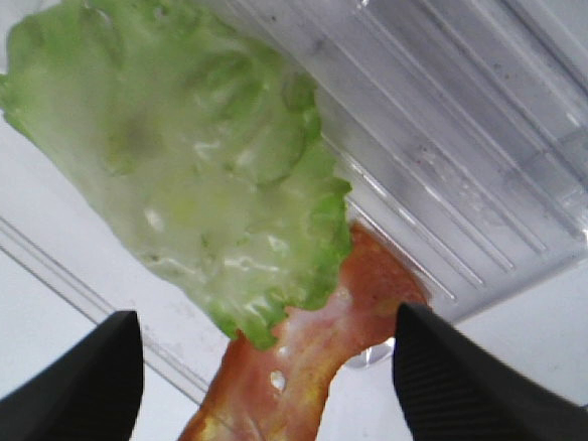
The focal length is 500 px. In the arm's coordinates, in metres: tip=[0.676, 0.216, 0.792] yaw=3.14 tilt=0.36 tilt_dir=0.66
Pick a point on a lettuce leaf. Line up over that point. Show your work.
Lettuce leaf: pixel (206, 163)
Going straight down, the gripper lands at: (287, 278)
Gap right in the image ≈ -0.024 m
Gap up in the image ≈ 0.031 m
Image right, in the arm's axes = (cos(yaw), sin(yaw)) = (cos(3.14), sin(3.14)) = (-1.000, 0.002)
Image up, in the arm's axes = (-sin(yaw), cos(yaw)) = (-0.002, -1.000)
Move = gap right × image right + gap up × image up = -0.024 × (-1.000, 0.002) + 0.031 × (-0.002, -1.000) = (0.024, -0.031) m
Goal = tip + move = (0.676, 0.216) + (0.024, -0.031) = (0.700, 0.185) m
Distance to move = √(0.024² + (-0.031)²) = 0.039 m
Lined up before the move (within 0.02 m)? 0.039 ≥ 0.02, so no
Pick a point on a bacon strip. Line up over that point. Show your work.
Bacon strip: pixel (296, 365)
Going straight down, the gripper lands at: (287, 278)
Gap right in the image ≈ 0.002 m
Gap up in the image ≈ -0.053 m
Image right, in the arm's axes = (cos(yaw), sin(yaw)) = (cos(3.14), sin(3.14)) = (-1.000, 0.002)
Image up, in the arm's axes = (-sin(yaw), cos(yaw)) = (-0.002, -1.000)
Move = gap right × image right + gap up × image up = 0.002 × (-1.000, 0.002) + (-0.053) × (-0.002, -1.000) = (-0.002, 0.053) m
Goal = tip + move = (0.676, 0.216) + (-0.002, 0.053) = (0.674, 0.269) m
Distance to move = √((-0.002)² + 0.053²) = 0.053 m
Lined up before the move (within 0.02 m)? 0.053 ≥ 0.02, so no
